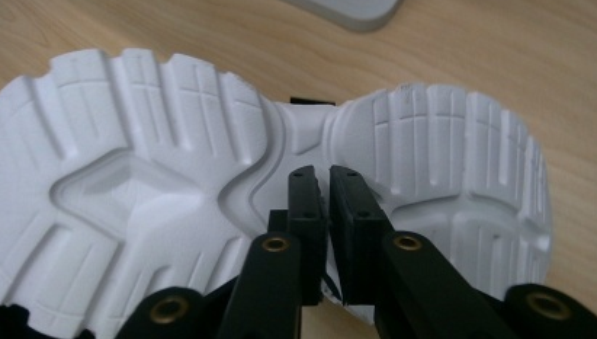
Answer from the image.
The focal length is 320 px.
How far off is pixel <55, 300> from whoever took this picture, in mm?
Roughly 94 millimetres from the viewpoint.
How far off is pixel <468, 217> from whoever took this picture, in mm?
Roughly 114 millimetres from the viewpoint.
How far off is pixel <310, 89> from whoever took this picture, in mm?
Roughly 216 millimetres from the viewpoint.
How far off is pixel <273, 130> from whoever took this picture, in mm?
Roughly 126 millimetres from the viewpoint.
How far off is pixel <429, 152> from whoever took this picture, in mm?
Roughly 117 millimetres from the viewpoint.
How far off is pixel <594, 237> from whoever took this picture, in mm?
Roughly 171 millimetres from the viewpoint.
